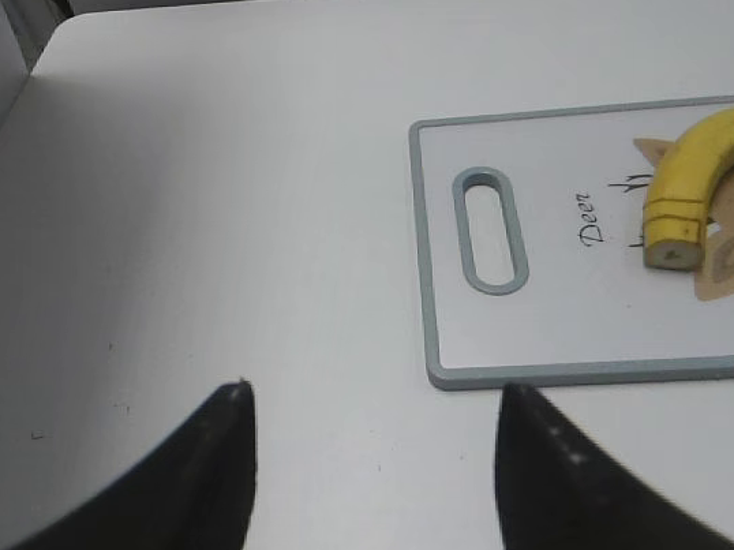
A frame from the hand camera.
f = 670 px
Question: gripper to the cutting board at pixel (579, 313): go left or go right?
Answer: Right.

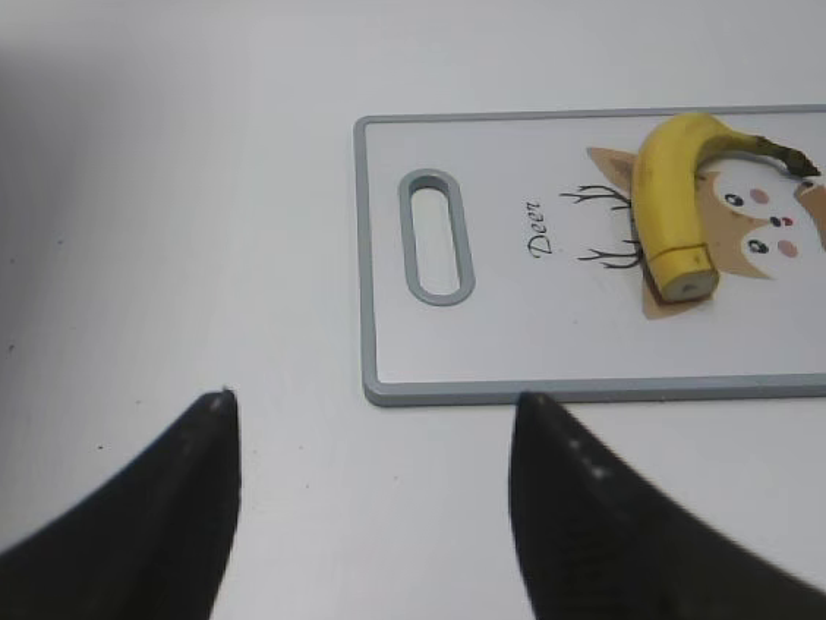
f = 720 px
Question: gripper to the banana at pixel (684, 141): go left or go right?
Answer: Right.

